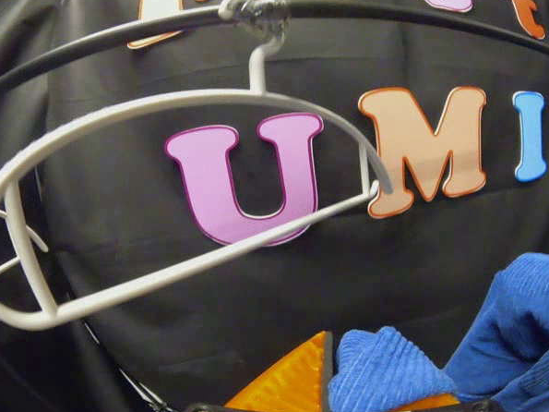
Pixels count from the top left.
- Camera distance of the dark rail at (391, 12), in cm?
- 17.0 centimetres
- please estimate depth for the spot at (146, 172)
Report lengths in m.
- 0.557 metres
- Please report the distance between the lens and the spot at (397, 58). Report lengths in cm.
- 51.7 centimetres
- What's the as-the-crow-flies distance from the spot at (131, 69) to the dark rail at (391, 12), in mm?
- 548 millimetres
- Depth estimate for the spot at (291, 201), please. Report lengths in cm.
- 58.2 centimetres
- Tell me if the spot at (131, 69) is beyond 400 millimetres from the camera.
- Yes
